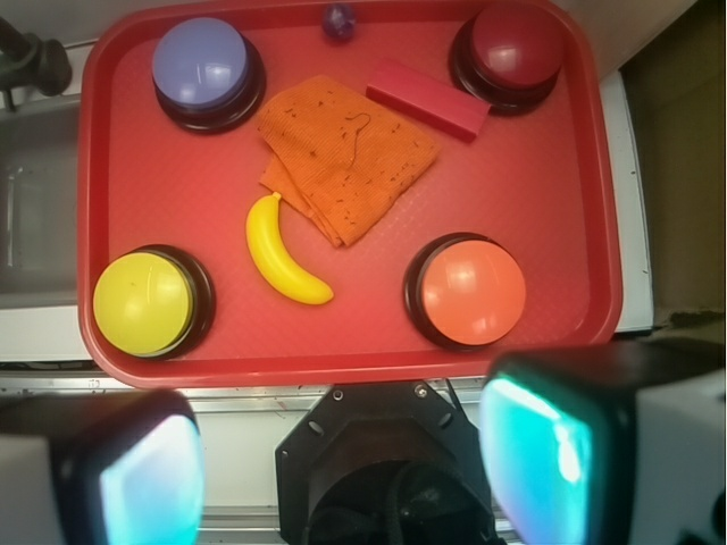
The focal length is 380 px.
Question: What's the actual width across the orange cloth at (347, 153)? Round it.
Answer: About 4 inches across.

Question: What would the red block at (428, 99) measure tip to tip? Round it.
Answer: 3 inches.

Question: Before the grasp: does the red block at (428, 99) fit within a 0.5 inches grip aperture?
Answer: No.

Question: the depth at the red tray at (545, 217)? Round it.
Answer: The depth is 11 inches.

